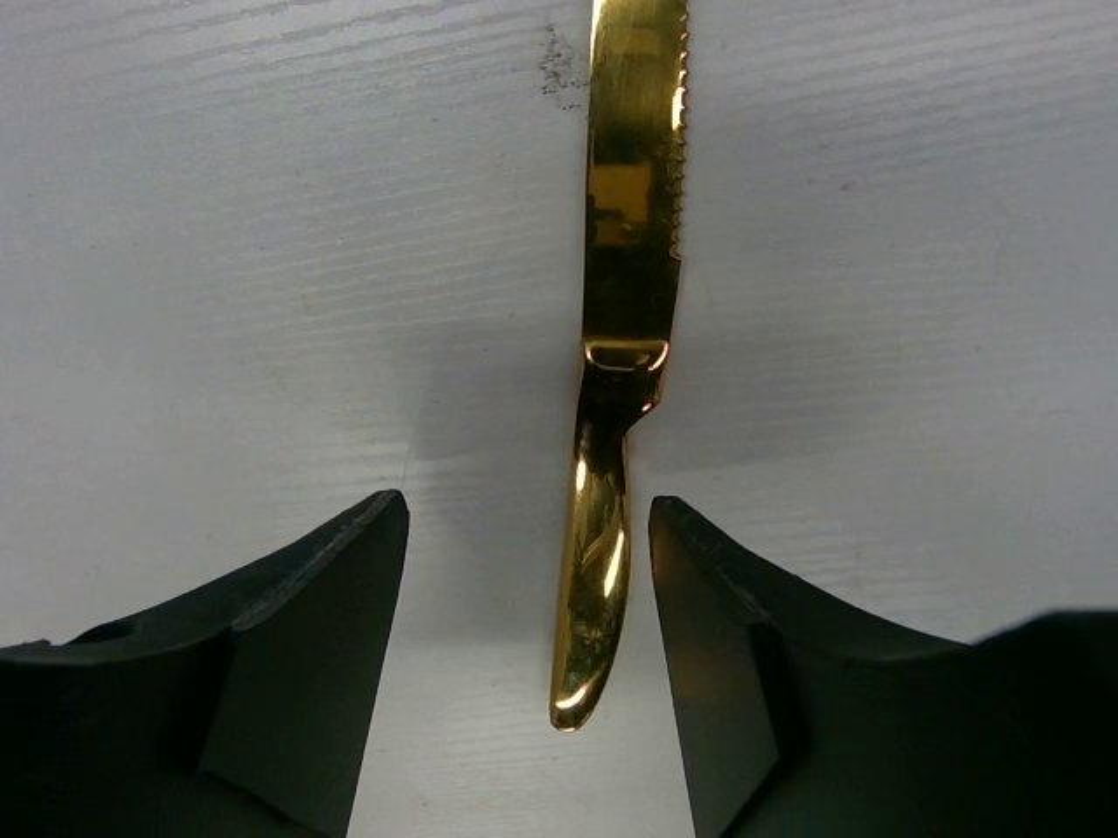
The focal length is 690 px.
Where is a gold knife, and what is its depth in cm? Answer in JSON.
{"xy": [638, 35], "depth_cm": 12.0}
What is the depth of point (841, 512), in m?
0.162
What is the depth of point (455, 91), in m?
0.126
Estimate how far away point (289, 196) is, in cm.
13.5
